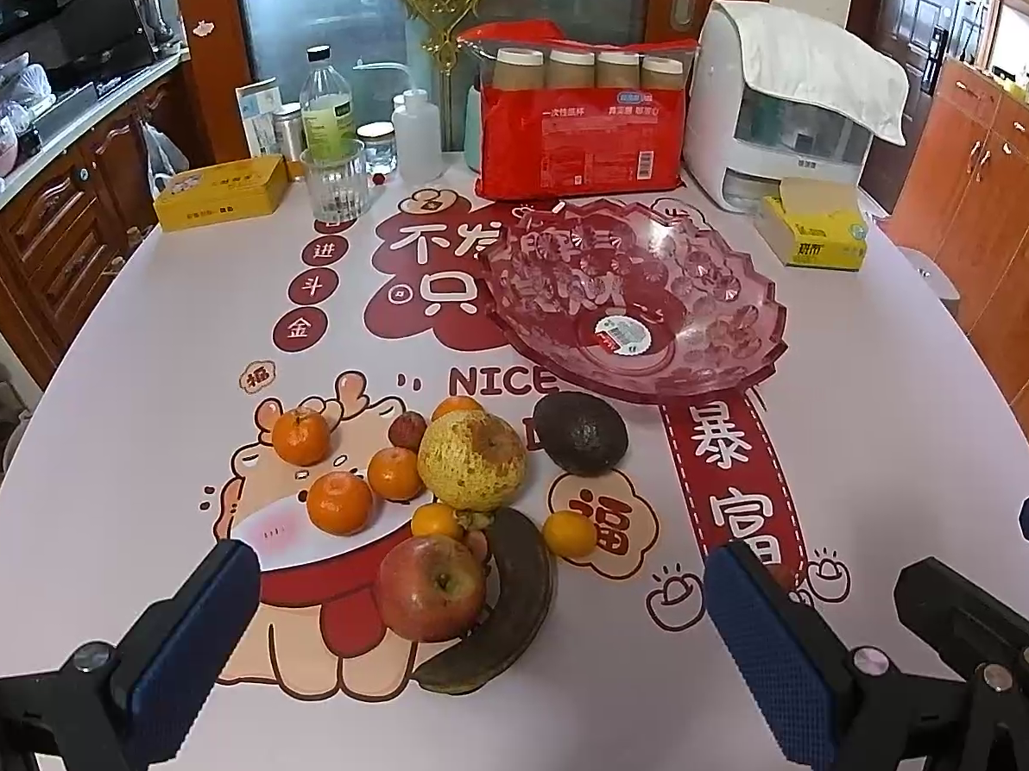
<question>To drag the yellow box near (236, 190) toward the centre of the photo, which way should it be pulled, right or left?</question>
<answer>right</answer>
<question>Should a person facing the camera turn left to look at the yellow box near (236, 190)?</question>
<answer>no</answer>
